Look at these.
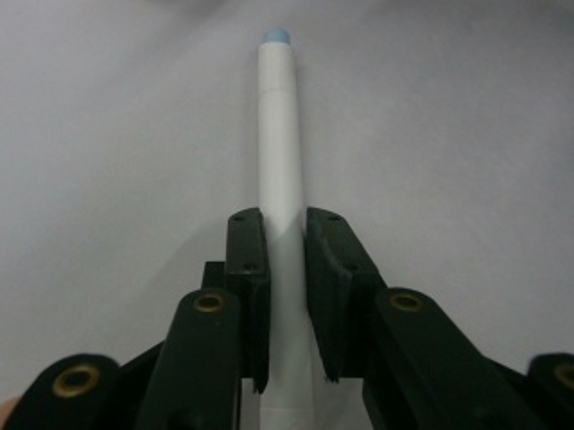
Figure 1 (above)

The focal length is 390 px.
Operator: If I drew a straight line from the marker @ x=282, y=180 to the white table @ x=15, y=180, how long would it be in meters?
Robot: 0.093
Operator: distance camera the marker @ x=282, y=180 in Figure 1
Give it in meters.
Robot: 0.103
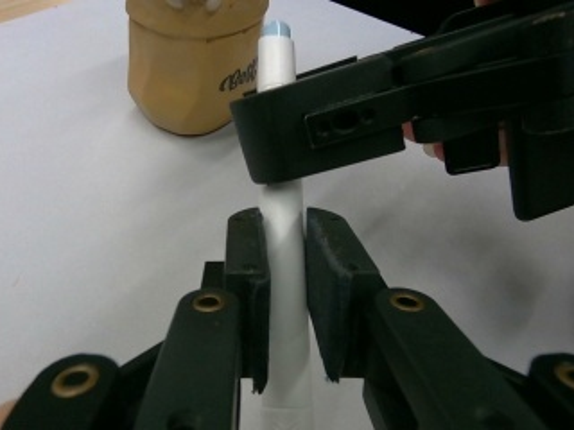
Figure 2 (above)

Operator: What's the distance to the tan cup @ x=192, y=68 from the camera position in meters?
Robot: 0.201
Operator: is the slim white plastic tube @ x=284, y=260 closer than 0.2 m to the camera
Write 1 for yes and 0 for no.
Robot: 1
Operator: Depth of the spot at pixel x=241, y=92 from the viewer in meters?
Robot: 0.222
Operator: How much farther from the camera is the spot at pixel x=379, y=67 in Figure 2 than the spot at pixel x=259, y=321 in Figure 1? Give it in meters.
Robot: 0.024
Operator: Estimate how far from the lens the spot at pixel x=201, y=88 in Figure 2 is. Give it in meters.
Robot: 0.208
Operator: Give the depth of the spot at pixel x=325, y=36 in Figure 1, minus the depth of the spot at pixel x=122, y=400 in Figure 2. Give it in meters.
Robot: 0.101
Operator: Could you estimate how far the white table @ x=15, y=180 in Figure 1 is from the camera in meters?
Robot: 0.124
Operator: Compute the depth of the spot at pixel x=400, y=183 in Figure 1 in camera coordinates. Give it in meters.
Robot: 0.133
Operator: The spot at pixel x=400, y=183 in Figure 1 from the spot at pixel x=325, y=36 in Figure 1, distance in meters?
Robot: 0.071
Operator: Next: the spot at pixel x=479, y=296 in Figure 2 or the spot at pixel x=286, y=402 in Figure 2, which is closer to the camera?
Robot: spot at pixel x=286, y=402 in Figure 2
